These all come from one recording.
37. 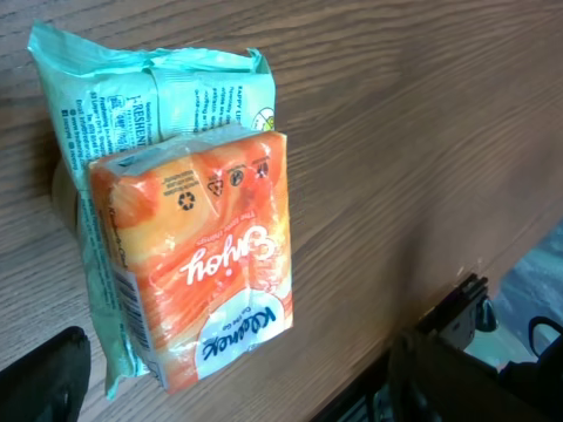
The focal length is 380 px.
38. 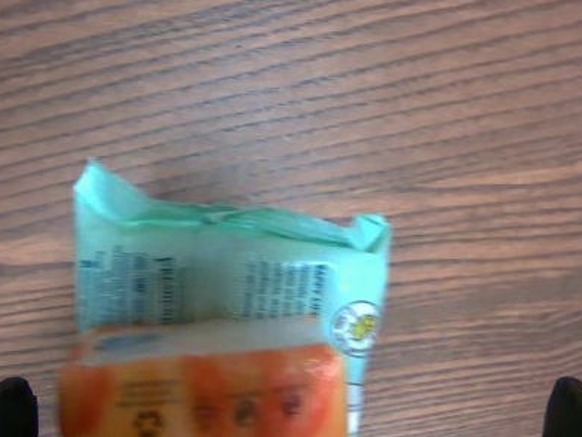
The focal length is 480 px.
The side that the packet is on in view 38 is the left.
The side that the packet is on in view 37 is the left.
